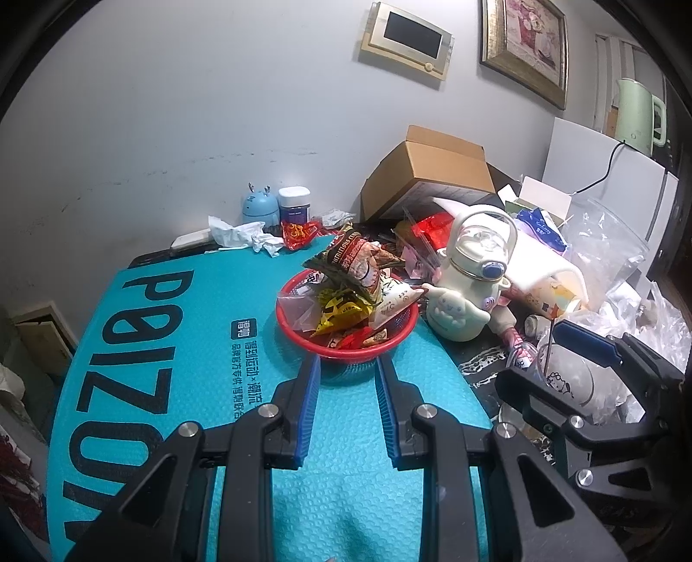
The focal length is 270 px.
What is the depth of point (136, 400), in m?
0.24
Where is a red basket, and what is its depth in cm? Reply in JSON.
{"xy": [400, 327], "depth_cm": 32.2}
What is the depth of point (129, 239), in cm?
49.9
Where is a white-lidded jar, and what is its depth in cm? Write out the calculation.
Location: (294, 199)
Edges: (279, 204), (310, 205)
Size in the image = √((310 - 279)² + (205 - 204)²) = 31 px
Physical size ≈ 6.8 cm
Depth = focal length × physical size / size in the image = 270 × 6.8 / 31 = 59.2 cm
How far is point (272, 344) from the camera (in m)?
0.34
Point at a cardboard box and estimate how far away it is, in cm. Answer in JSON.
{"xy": [431, 164], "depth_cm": 44.5}
